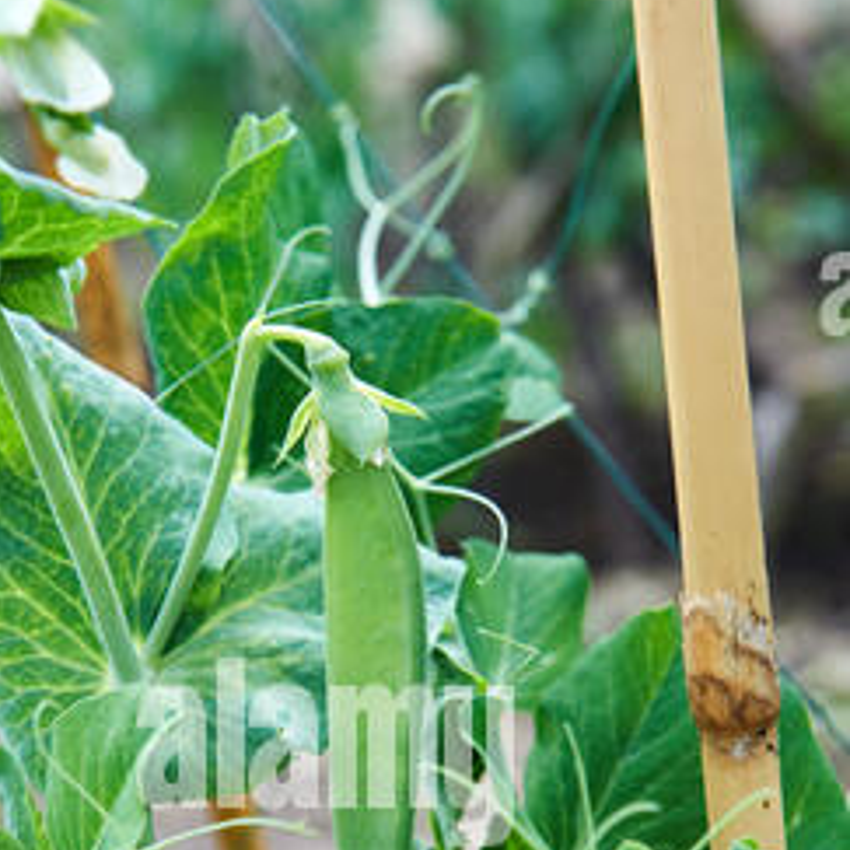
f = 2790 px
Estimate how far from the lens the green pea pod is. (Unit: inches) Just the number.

15.7

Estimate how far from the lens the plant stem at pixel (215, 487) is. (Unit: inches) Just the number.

16.1

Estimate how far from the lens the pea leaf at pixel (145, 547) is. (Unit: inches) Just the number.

17.3

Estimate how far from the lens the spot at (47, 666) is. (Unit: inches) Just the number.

17.4

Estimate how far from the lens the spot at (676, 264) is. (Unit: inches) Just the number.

16.7

